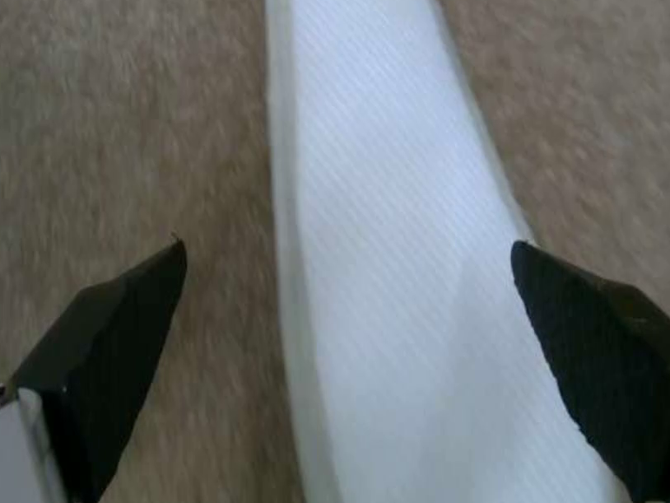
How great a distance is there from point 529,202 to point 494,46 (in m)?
0.062

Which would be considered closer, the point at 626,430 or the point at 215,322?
the point at 626,430

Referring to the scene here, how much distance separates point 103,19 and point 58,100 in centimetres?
3.7

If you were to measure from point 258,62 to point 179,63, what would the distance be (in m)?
0.036

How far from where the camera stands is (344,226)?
0.162 metres

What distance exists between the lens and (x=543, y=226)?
17.4cm

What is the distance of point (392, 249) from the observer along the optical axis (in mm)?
162

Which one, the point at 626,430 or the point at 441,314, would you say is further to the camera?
the point at 441,314

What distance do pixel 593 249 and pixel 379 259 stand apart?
0.094m

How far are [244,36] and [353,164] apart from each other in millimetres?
73

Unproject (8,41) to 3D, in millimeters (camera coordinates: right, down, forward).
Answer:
(-152, -74, 178)

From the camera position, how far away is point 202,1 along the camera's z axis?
0.630 ft

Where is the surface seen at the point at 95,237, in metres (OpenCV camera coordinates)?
(-0.099, -0.004, 0.159)

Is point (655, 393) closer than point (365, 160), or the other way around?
point (655, 393)

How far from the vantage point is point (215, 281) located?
15.8 centimetres

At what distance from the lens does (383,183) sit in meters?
0.169

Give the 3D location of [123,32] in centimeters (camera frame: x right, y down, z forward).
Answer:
(-10.0, -7.8, 18.4)

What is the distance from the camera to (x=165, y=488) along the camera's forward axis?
139 millimetres

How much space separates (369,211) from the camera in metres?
0.165

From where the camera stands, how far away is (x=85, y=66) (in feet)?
0.587
